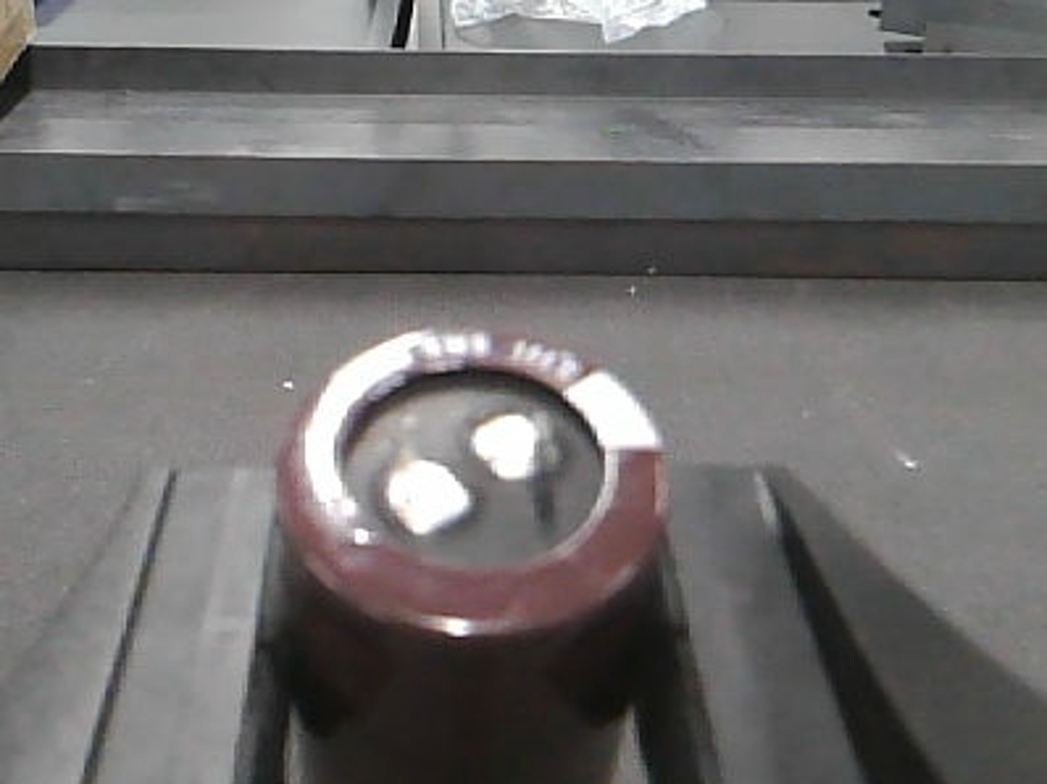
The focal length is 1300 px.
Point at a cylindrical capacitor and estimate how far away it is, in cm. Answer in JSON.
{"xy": [472, 498], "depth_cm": 9.9}
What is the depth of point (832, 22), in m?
1.47
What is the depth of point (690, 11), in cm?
145.8
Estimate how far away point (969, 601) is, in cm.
54.5
